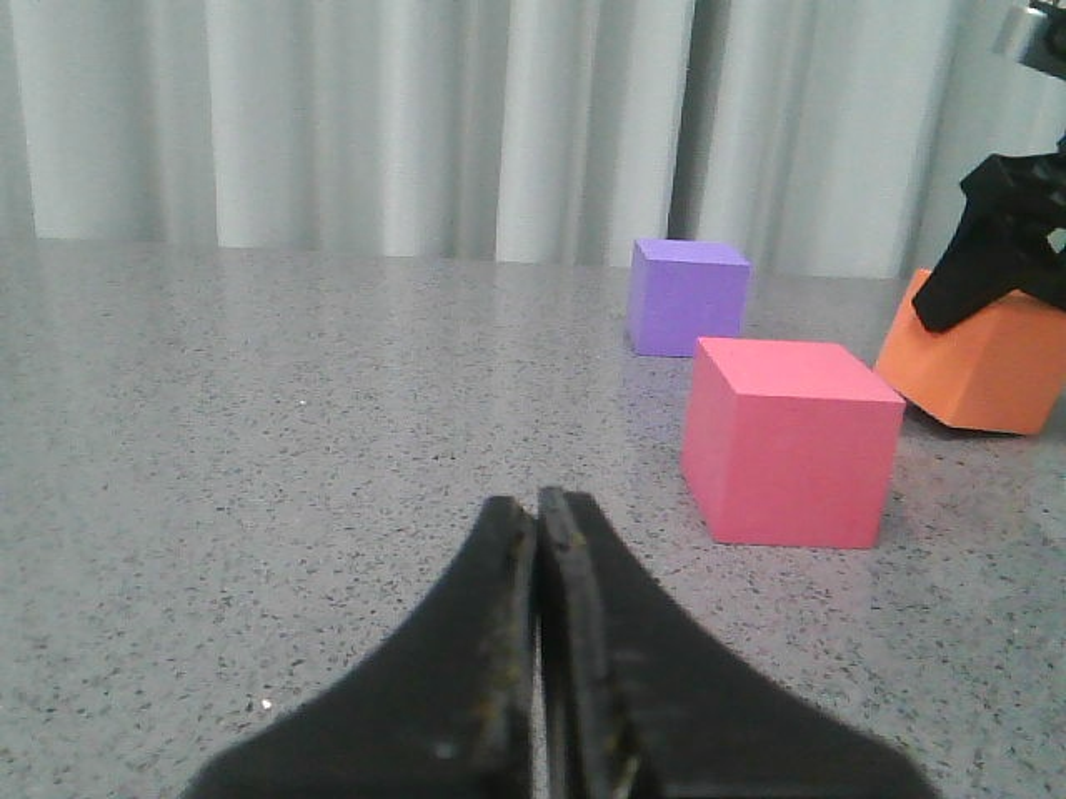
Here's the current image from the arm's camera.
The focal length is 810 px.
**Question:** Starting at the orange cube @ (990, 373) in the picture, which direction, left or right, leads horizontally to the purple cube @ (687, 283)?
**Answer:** left

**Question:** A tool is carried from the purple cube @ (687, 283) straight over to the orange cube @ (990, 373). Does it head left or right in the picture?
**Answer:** right

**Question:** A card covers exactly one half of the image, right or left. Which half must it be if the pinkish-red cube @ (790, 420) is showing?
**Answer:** left

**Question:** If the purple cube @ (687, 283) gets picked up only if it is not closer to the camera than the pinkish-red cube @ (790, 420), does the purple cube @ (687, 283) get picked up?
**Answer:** yes

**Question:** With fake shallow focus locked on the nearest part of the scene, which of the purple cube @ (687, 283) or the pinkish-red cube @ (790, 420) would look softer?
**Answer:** the purple cube

